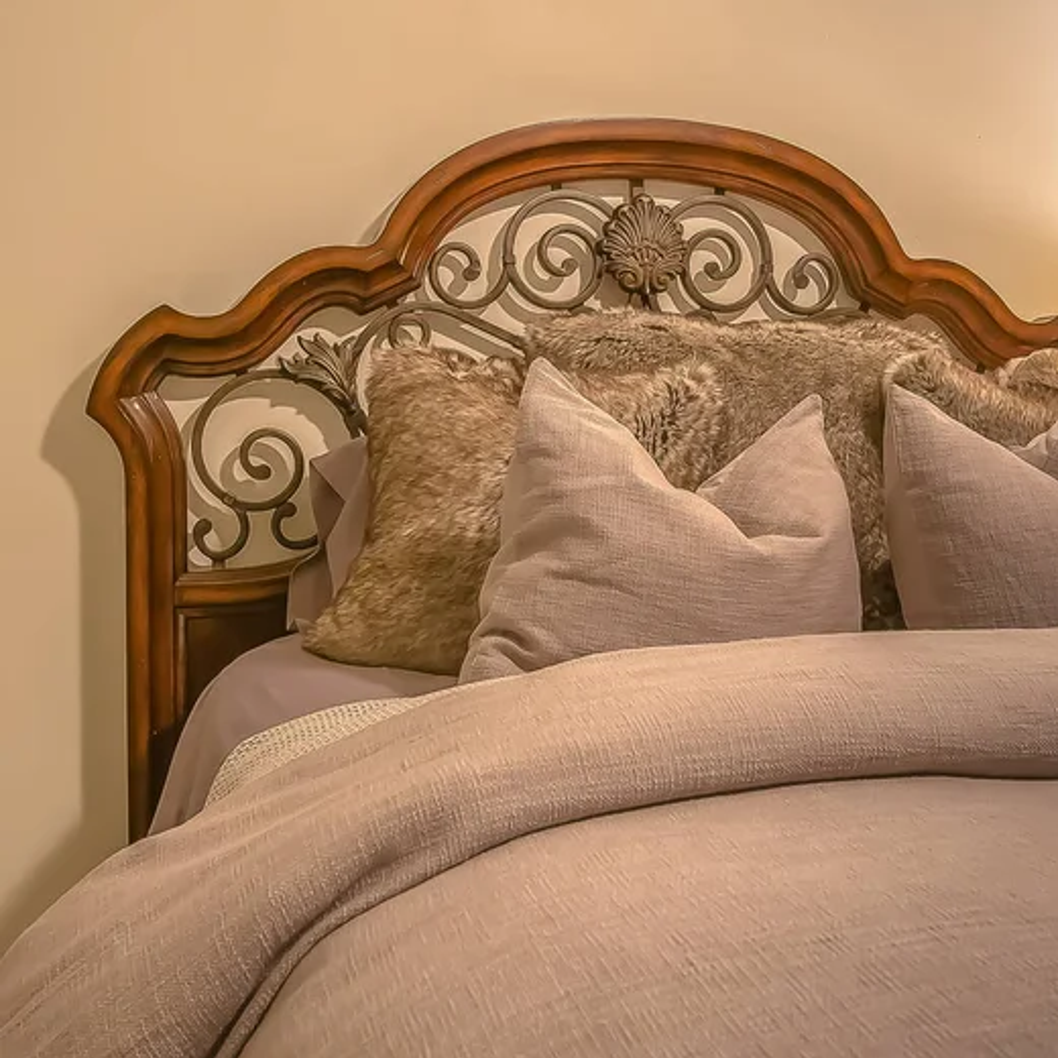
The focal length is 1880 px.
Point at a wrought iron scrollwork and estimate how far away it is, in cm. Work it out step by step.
Pixel: (631, 257)
Edges: (432, 257), (827, 257)
Size in pixels = 827 − 432 = 395 px
True size ≈ 64.9 cm
Depth = focal length × true size ÷ size in pixels = 1880 × 64.9 ÷ 395 = 308.9 cm
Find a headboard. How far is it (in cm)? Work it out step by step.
Pixel: (471, 291)
Edges: (129, 511), (837, 169)
Size in pixels = √((837 − 129)² + (511 − 169)²) = 786 px
True size ≈ 125.6 cm
Depth = focal length × true size ÷ size in pixels = 1880 × 125.6 ÷ 786 = 300.4 cm
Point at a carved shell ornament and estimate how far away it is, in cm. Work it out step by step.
Pixel: (643, 247)
Edges: (635, 196), (650, 296)
Size in pixels = √((650 − 635)² + (296 − 196)²) = 101 px
True size ≈ 16.4 cm
Depth = focal length × true size ÷ size in pixels = 1880 × 16.4 ÷ 101 = 305.3 cm
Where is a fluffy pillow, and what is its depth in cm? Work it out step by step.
Pixel: (839, 385)
Edges: (530, 332), (1042, 430)
Size in pixels = √((1042 − 530)² + (430 − 332)²) = 521 px
True size ≈ 76.5 cm
Depth = focal length × true size ÷ size in pixels = 1880 × 76.5 ÷ 521 = 276.0 cm
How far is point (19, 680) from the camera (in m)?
2.885
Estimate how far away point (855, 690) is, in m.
1.924
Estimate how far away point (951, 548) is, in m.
2.385
